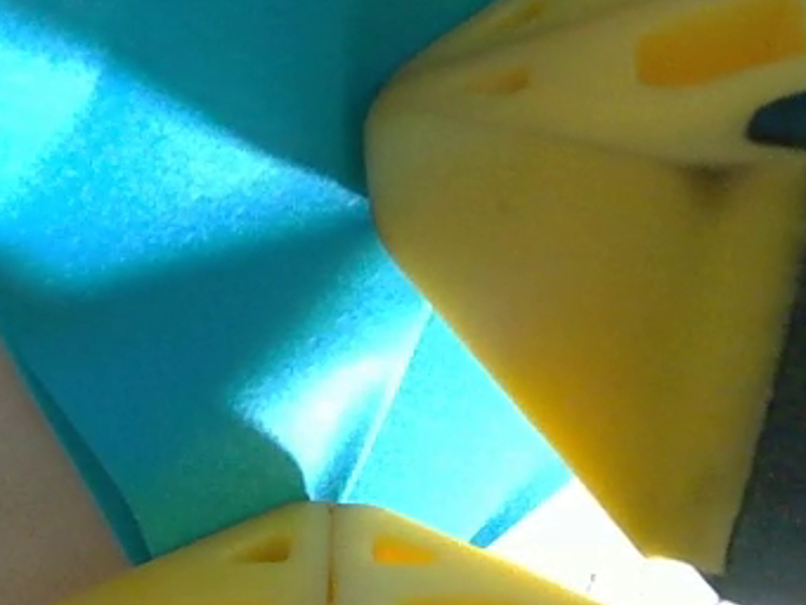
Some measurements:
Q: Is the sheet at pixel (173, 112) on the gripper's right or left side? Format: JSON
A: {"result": "left"}
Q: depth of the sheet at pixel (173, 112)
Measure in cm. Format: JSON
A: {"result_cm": 7.1}
